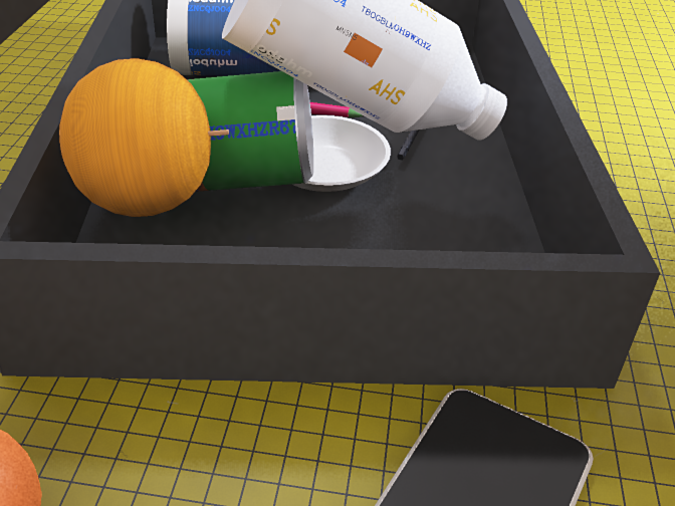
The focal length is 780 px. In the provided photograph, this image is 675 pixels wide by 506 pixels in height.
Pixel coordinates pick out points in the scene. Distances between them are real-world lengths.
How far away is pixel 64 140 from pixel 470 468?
0.784ft

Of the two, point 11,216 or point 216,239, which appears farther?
point 216,239

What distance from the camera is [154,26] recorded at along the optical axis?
669 mm

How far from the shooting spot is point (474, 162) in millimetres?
539

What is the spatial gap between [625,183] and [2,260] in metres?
0.40

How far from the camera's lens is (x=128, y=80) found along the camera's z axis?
0.36m

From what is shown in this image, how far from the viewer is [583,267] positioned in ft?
1.12

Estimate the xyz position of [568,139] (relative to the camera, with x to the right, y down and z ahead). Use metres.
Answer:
(0.125, -0.062, 0.428)

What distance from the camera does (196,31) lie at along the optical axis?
0.58 meters

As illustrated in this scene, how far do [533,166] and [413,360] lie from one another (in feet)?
0.59

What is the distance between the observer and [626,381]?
39.3 centimetres

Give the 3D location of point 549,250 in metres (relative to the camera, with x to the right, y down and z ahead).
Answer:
(0.123, -0.001, 0.456)

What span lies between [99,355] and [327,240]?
15.5 cm

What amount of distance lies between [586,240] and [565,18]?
42.0cm

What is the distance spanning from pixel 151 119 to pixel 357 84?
11.5 centimetres

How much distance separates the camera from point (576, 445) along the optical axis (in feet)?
1.15

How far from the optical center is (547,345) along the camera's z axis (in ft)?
1.21

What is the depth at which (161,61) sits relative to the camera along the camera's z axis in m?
0.64

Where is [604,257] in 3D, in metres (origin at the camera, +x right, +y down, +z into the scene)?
(0.117, 0.002, 0.348)
